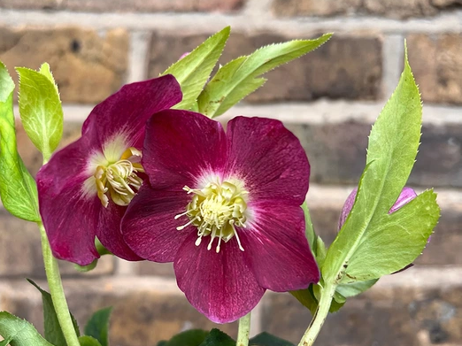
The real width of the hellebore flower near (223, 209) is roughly 7.5 centimeters.
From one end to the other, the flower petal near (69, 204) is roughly 4.4 centimeters.
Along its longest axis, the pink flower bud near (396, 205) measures 3.1 centimeters.
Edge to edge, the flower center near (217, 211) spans 3.0 centimeters.
